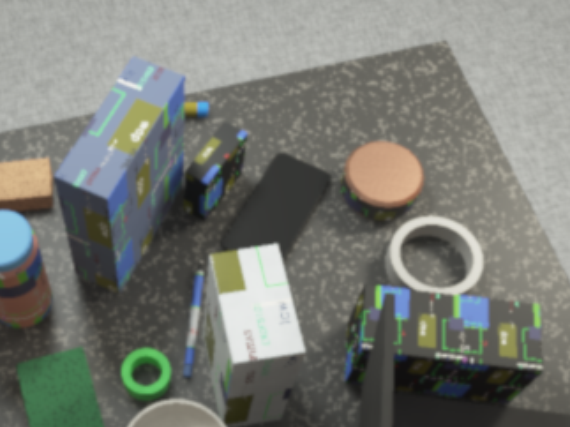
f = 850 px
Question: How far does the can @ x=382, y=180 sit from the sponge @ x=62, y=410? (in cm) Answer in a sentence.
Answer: The 3D distance between the sponge @ x=62, y=410 and the can @ x=382, y=180 comes to 41.7 centimetres.

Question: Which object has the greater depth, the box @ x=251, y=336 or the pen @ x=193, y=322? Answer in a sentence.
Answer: Comparing the box @ x=251, y=336 with the pen @ x=193, y=322, the object at greater depth is the pen.

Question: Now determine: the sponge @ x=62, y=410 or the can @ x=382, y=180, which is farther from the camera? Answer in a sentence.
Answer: Comparing the can @ x=382, y=180 and the sponge @ x=62, y=410, the more distant object is the can.

